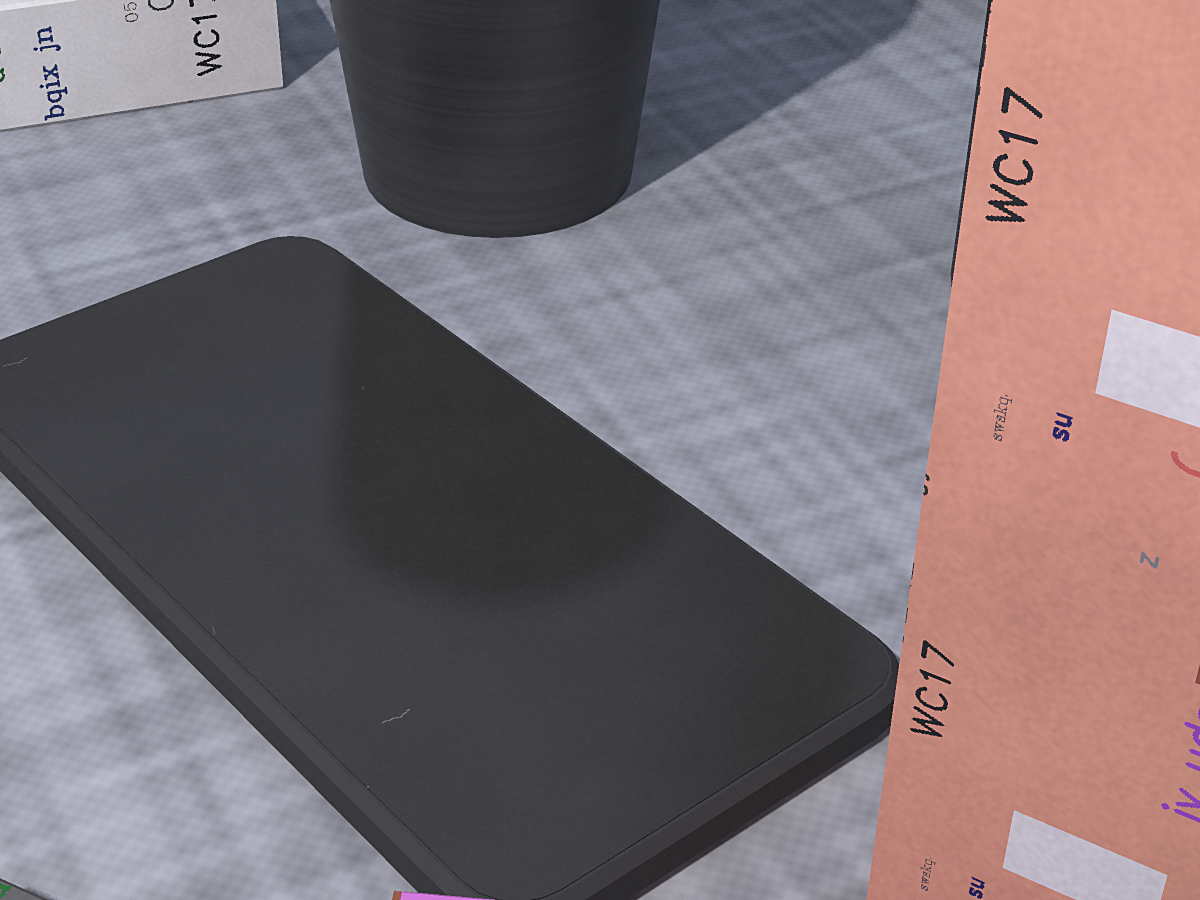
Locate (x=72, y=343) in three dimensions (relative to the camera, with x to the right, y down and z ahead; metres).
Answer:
(-0.088, -0.018, 0.345)

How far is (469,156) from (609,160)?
2.9 centimetres

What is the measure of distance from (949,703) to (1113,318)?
1.71 inches

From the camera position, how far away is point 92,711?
286mm

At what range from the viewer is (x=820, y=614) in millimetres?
293

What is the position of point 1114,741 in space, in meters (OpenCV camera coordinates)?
(0.043, 0.024, 0.172)

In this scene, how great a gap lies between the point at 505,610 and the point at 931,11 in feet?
0.78

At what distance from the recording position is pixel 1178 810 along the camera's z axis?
172 mm

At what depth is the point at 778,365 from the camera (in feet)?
1.17

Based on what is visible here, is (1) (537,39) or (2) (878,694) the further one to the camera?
(1) (537,39)

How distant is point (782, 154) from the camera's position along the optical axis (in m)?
0.42

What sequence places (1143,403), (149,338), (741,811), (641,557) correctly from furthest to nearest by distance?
(149,338)
(641,557)
(741,811)
(1143,403)

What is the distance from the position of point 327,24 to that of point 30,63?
0.07 m

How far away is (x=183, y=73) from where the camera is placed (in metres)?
0.43

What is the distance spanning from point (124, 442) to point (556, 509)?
70 millimetres

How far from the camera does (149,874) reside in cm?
26.3

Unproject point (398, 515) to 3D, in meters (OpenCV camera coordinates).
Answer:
(-0.030, 0.010, 0.309)

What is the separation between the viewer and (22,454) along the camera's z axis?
320mm

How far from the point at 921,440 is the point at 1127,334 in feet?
0.62

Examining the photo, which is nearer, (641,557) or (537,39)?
(641,557)

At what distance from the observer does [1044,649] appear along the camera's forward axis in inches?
6.74

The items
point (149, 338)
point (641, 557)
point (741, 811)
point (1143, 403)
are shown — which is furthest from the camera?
point (149, 338)
